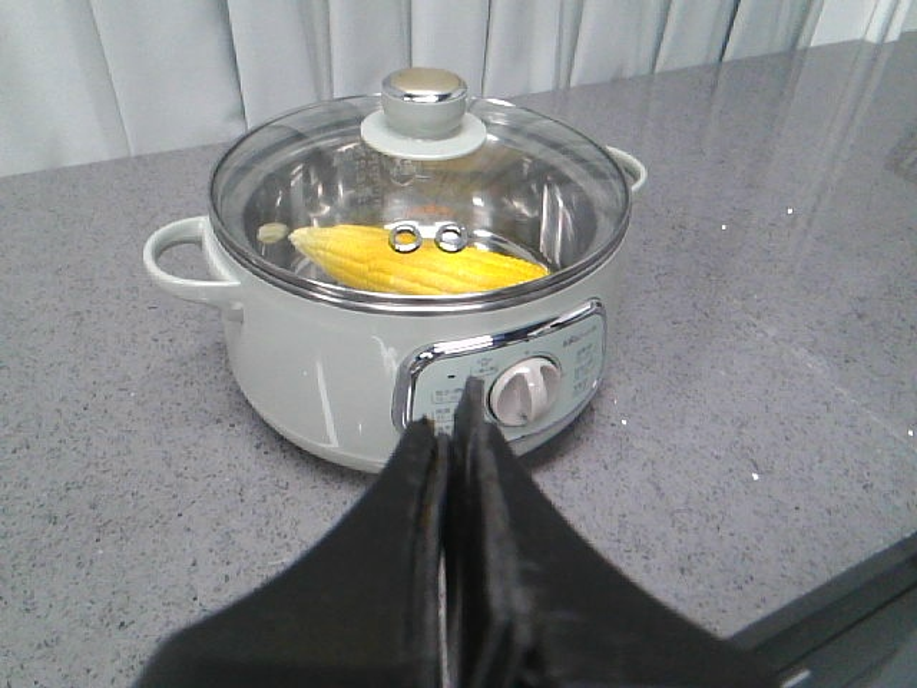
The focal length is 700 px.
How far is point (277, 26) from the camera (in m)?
0.696
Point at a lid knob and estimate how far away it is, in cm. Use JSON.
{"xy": [421, 122], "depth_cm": 36.5}
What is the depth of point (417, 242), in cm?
42.8
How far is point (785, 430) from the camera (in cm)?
44.4
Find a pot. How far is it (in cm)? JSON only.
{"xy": [338, 361], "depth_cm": 33.6}
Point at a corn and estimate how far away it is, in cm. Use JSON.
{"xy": [354, 254], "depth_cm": 43.3}
